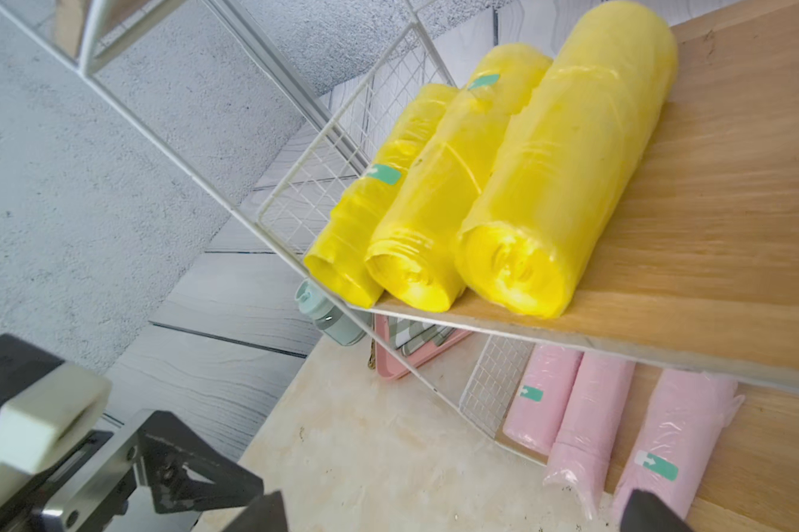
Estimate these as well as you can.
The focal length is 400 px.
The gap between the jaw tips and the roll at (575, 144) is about 0.108 meters.
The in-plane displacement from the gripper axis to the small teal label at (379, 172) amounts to 0.046 meters to the left and 0.034 meters up.
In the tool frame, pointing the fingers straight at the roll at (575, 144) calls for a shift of 0.039 meters to the right and 0.063 meters up.
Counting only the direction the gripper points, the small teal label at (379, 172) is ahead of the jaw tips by 0.161 meters.
